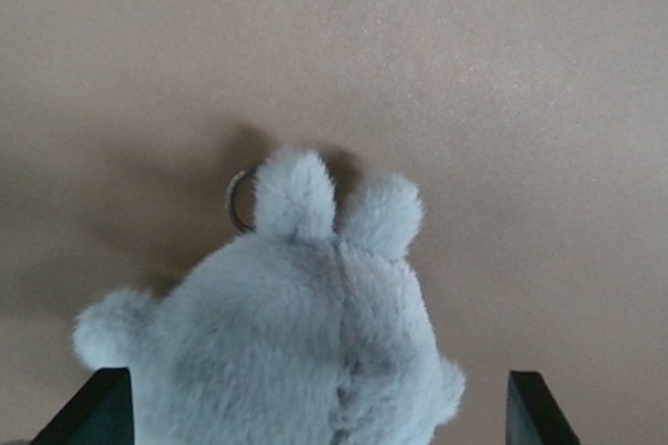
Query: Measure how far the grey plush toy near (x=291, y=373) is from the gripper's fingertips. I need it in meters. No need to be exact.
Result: roughly 0.02 m
